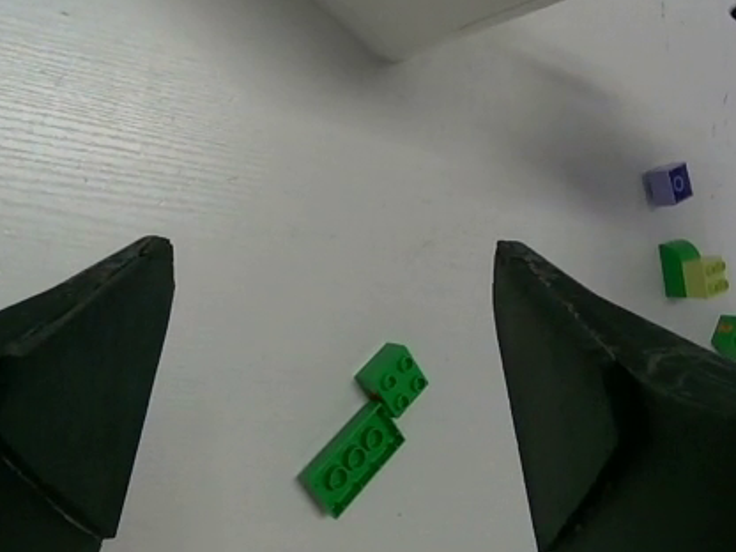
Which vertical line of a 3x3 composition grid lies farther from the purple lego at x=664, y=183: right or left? Left.
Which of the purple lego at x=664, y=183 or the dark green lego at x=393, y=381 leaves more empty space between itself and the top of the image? The dark green lego.
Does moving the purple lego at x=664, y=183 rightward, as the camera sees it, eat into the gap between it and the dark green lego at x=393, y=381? No.
